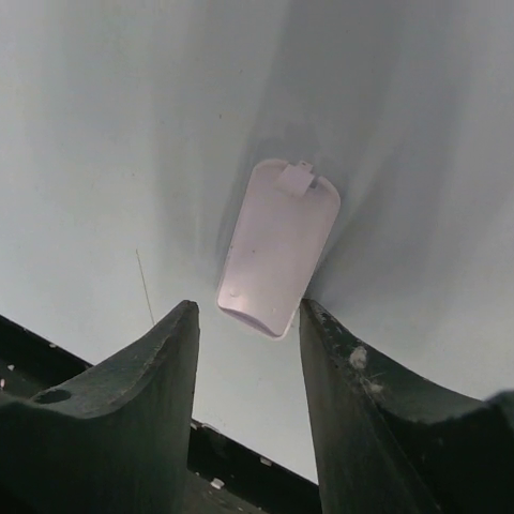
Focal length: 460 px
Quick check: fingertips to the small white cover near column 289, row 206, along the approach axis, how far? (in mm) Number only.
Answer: 16
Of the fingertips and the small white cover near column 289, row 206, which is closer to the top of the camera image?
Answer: the small white cover near column 289, row 206
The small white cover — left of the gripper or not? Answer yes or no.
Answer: no
